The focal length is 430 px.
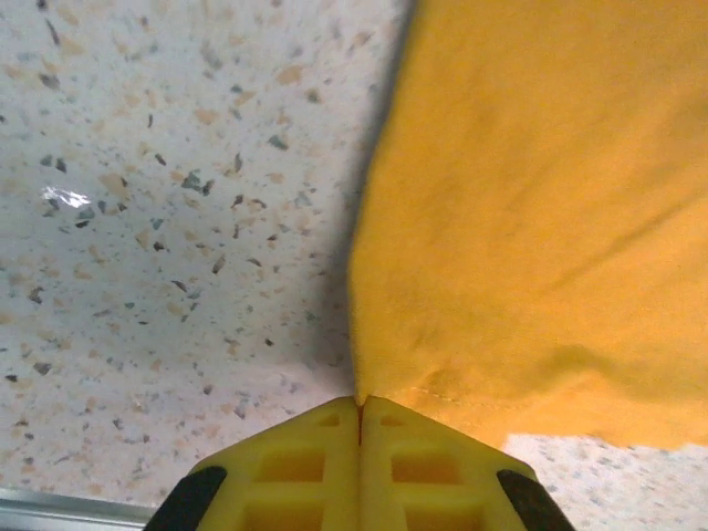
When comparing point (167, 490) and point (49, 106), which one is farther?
point (167, 490)

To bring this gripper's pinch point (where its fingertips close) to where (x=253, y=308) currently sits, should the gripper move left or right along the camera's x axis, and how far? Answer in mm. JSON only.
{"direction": "left", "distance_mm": 24}

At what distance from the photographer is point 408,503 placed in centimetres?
5.7

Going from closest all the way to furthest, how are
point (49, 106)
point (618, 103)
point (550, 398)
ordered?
point (49, 106), point (618, 103), point (550, 398)

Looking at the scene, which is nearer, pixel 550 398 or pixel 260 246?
pixel 260 246

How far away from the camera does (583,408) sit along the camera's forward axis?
129 millimetres

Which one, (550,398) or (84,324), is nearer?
(84,324)

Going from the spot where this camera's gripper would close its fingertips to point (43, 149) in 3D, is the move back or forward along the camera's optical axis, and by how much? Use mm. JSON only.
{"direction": "back", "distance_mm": 18}

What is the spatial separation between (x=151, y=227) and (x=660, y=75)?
11.5cm

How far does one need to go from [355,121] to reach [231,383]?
0.067 metres

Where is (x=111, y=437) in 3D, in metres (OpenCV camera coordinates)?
(-0.058, 0.041, 0.102)

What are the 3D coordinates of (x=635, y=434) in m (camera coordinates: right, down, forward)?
(0.094, 0.056, 0.142)

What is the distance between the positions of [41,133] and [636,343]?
15.6 centimetres

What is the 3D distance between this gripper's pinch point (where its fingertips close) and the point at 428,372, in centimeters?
2.6

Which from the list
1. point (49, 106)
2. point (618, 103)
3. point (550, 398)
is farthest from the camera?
point (550, 398)

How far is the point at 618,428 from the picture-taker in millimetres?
138

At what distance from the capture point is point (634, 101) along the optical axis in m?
0.097

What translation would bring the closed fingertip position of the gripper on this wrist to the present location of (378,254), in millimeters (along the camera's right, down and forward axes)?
(4, -36, 4)

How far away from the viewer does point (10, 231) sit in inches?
3.10

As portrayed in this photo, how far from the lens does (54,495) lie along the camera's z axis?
0.106 metres

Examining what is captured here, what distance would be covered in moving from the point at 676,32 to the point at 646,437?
124 millimetres

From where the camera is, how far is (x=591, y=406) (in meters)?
0.129

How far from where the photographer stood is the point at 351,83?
81mm

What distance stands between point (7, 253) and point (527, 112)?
108mm

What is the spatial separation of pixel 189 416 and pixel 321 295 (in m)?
0.045

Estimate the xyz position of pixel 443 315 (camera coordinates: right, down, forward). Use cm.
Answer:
(2.2, 1.3, 10.7)

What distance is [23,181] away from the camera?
76mm
